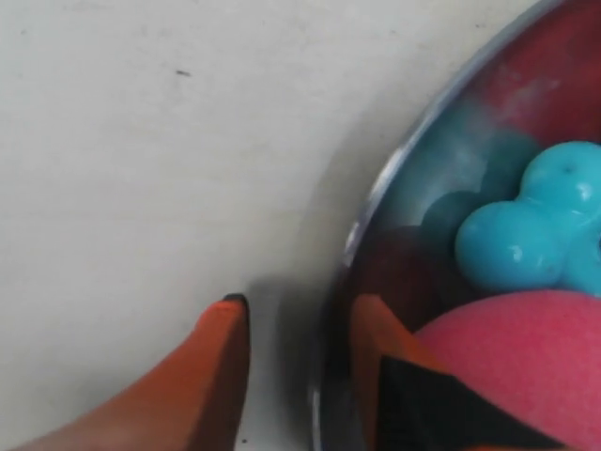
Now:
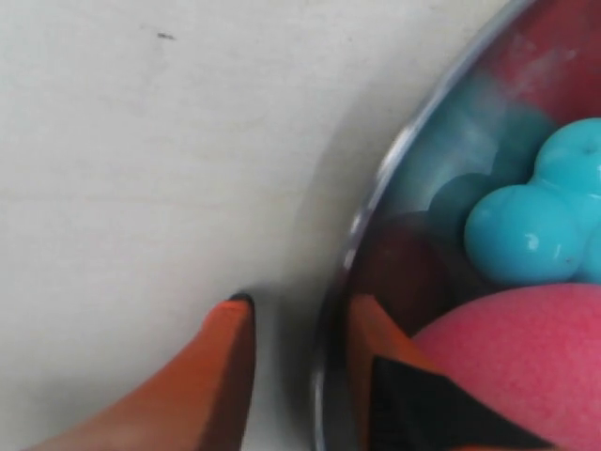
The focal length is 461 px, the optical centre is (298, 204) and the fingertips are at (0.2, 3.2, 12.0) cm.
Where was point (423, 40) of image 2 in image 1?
[408, 74]
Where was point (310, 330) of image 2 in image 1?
[308, 334]
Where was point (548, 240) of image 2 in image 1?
[532, 251]
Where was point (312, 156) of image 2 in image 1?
[310, 178]
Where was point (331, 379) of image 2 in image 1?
[329, 379]
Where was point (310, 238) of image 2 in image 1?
[307, 251]
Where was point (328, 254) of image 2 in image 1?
[325, 268]
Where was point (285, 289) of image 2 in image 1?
[284, 298]
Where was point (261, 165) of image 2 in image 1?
[264, 186]
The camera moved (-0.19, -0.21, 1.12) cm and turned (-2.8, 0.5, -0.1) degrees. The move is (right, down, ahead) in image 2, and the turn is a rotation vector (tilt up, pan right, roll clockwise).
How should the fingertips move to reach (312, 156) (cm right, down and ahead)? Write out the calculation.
Same point in image 1: (310, 178)
Lens distortion: small
Corrected for the turn = (310, 178) rotated by (2.8, -0.5, 0.1) degrees = (306, 155)
Disparity in x = 306 - 312 = -6 px, too small to triangulate
Estimated depth ≈ 11.1 cm
Right of the camera = (x - centre x) × depth / focal length = (312 - 298) × 11.1 / 461 = 0.3 cm
Down from the camera = (y - centre y) × depth / focal length = (156 - 204) × 11.1 / 461 = -1.2 cm
From the fingertips = (right, down, depth) - fingertips = (0.3, -1.2, 11.1) - (0.2, 3.2, 12.0) = (0.1, -4.4, -0.9) cm
Would the fingertips close on that exact spot? no
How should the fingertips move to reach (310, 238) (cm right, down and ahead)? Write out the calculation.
Same point in image 1: (307, 251)
Lens distortion: small
Corrected for the turn = (307, 251) rotated by (2.8, -0.5, 0.1) degrees = (303, 228)
Disparity in y = 228 - 238 = -10 px
Pixels from centre = 228 - 204 = 24 px
Depth = (focal length × move down - pixels from centre × move ahead) / disparity = (461 × (-0.21) - 24 × 1.12) / (-10) = (-96.81 - 26.88) / (-10) = -123.69 / (-10) = 12.4 cm
Right of the camera = (x - centre x) × depth / focal length = (310 - 298) × 12.4 / 461 = 0.3 cm
Down from the camera = (y - centre y) × depth / focal length = (238 - 204) × 12.4 / 461 = 0.9 cm
From the fingertips = (right, down, depth) - fingertips = (0.3, 0.9, 12.4) - (0.2, 3.2, 12.0) = (0.1, -2.3, 0.4) cm
Would the fingertips close on that exact spot? no
